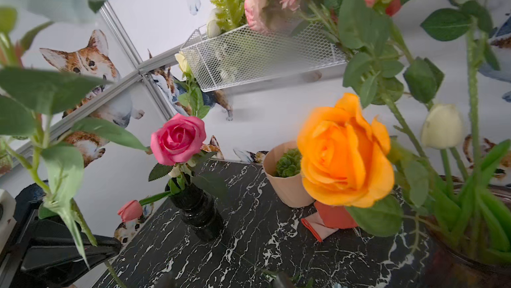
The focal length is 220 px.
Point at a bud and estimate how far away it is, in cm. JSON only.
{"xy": [443, 128], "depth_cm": 21.5}
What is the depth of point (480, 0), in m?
0.18
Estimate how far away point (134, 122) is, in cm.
85.1
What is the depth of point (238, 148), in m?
0.86
